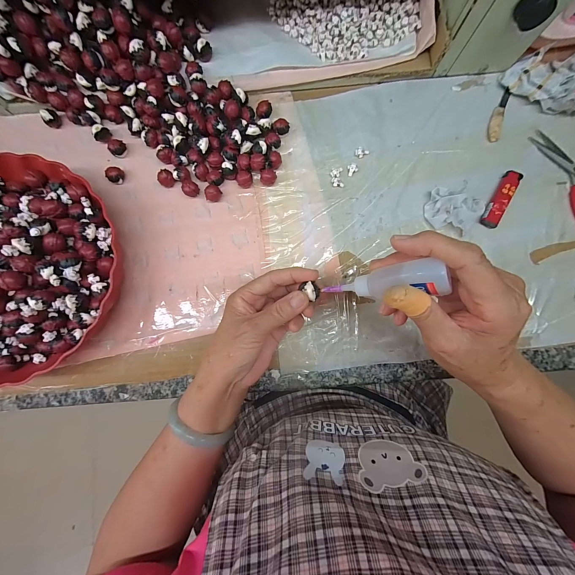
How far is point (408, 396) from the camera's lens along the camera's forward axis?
1.230 ft

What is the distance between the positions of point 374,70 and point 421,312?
33.2cm

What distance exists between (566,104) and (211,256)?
0.48 m

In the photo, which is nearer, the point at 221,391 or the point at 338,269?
the point at 221,391

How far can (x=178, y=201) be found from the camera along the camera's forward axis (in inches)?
12.64

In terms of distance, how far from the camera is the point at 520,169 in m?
0.31

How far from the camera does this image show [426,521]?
168mm

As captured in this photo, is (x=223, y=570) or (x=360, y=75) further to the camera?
(x=360, y=75)

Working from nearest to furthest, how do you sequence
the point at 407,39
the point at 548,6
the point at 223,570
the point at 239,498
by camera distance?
the point at 223,570
the point at 239,498
the point at 548,6
the point at 407,39

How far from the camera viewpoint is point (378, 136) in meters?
0.33

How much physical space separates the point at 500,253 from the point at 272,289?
28.6 centimetres

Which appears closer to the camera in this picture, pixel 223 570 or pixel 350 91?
pixel 223 570

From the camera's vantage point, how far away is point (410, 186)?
321 mm

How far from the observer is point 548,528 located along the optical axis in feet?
0.56

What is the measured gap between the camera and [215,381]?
0.22 m

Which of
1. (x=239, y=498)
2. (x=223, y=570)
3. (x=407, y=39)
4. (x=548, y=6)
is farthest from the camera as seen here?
(x=407, y=39)

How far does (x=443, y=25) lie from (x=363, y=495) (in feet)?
1.59

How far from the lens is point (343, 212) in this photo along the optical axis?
1.033 feet

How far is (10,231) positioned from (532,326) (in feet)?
1.93

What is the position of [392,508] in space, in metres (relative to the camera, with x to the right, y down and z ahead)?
(0.073, 0.155, 0.176)

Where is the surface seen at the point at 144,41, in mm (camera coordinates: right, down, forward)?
(-168, -289, 295)

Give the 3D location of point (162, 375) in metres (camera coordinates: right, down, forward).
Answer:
(-0.150, 0.106, 0.303)

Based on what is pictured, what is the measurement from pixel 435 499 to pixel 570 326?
0.28 m
